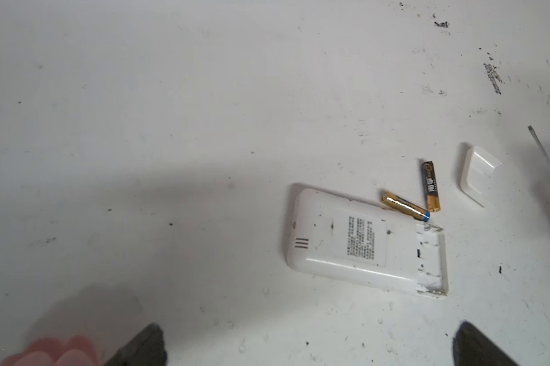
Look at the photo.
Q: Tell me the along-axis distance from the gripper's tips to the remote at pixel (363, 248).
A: 10.0 cm
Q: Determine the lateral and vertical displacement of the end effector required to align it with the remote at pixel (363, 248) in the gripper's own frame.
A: right by 4.1 cm / down by 5.4 cm
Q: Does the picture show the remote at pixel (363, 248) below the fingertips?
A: no
